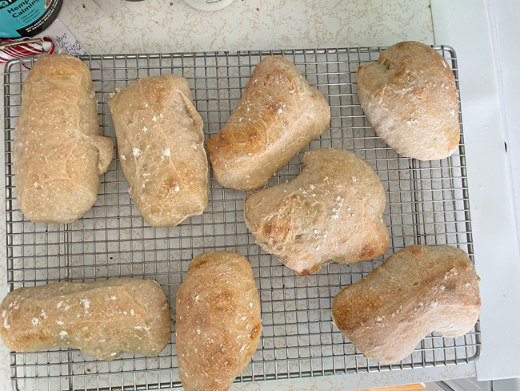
the baked bread roll at (58, 143) overall length = 148 mm
the small round bread roll at (412, 101) breadth = 87 mm
the baked bread roll at (58, 143) grip opening = 86 mm
Distance (the small round bread roll at (412, 101), the baked bread roll at (58, 143)) = 317 mm
